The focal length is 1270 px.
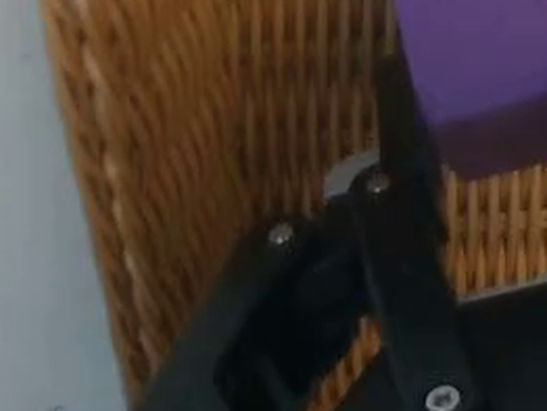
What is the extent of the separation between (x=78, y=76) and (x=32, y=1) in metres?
0.072

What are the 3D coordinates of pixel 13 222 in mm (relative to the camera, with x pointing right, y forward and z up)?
(-74, 365, -5)

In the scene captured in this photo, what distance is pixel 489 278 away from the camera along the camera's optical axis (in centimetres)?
34.5

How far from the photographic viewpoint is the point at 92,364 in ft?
1.291

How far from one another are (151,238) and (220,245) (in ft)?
0.119

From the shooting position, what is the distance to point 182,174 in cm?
29.8

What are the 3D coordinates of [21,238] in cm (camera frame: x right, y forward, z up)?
(-7.2, 36.9, -1.0)

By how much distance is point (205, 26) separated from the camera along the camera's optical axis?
0.974ft

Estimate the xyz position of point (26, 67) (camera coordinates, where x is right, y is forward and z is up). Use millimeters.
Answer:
(-64, 337, 36)

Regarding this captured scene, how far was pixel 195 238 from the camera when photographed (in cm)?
30.9

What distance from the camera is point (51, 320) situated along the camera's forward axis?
38.5 centimetres

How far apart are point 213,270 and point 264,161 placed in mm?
32

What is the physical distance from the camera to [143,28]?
0.890 ft

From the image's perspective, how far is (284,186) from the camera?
333mm

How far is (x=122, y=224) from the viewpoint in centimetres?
28.1
